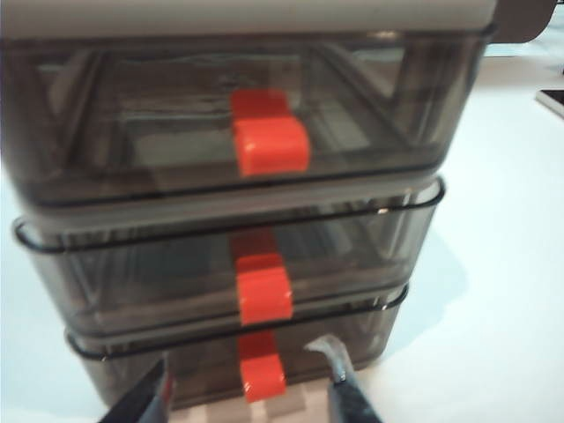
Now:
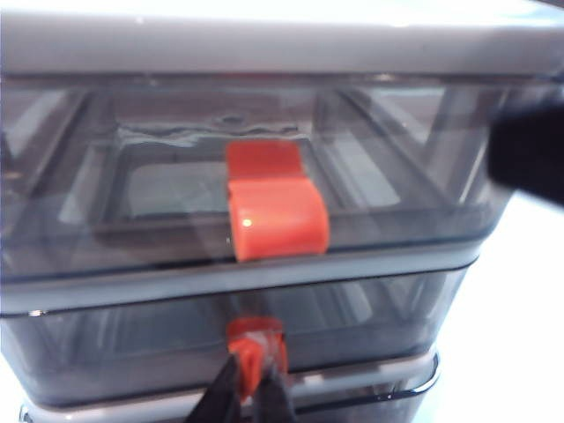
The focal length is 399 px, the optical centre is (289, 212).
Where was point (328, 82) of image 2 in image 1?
[316, 42]
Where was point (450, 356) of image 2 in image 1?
[424, 285]
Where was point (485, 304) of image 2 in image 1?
[452, 243]
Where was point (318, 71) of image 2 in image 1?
[309, 34]
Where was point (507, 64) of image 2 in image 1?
[442, 24]
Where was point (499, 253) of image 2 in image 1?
[464, 201]
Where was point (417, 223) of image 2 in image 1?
[386, 152]
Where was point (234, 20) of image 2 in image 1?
out of view
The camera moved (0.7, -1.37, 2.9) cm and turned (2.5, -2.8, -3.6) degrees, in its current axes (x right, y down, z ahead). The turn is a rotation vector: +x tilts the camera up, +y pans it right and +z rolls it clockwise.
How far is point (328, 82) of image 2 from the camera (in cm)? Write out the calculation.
Match in image 1: (316, 42)
Lens distortion: small
Corrected for the turn = (316, 42) rotated by (-2.5, 2.8, 3.6) degrees = (345, 64)
Shift in y = 64 - 82 = -18 px
Pixels from centre = 64 - 212 = -148 px
Depth = (focal length · move down - pixels from centre · move ahead) / shift = (399 · (-1.37) - (-148) · 2.9) / (-18) = (-546.63 - (-429.2)) / (-18) = -117.43 / (-18) = 6.5 cm
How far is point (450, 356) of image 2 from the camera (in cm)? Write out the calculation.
Match in image 1: (424, 285)
Lens distortion: small
Corrected for the turn = (424, 285) rotated by (-2.5, 2.8, 3.6) degrees = (442, 314)
Shift in y = 314 - 356 = -42 px
Pixels from centre = 314 - 212 = 102 px
Depth = (focal length · move down - pixels from centre · move ahead) / shift = (399 · (-1.37) - 102 · 2.9) / (-42) = (-546.63 - 295.8) / (-42) = -842.43 / (-42) = 20.1 cm
